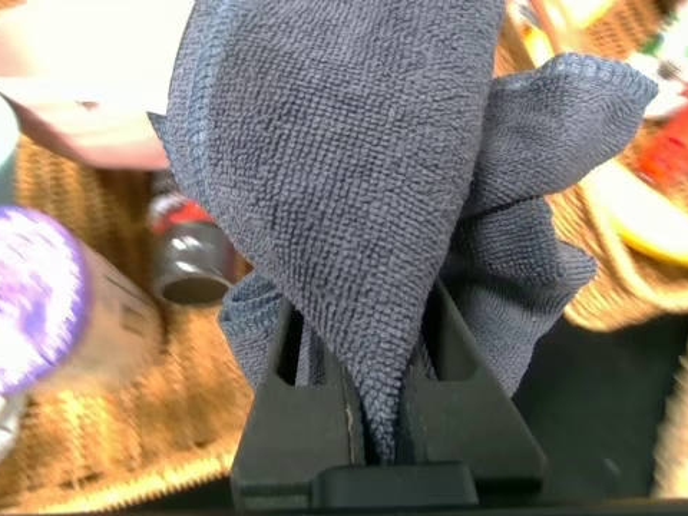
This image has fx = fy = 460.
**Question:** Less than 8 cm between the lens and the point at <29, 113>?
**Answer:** no

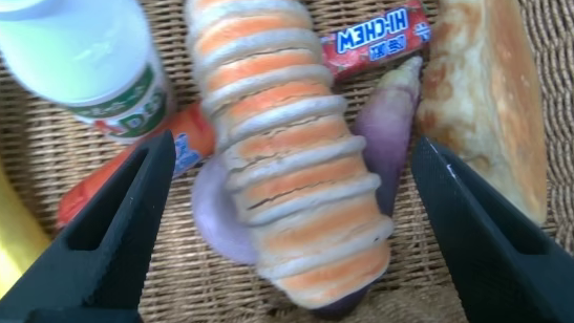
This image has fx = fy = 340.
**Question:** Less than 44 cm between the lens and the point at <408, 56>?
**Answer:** yes

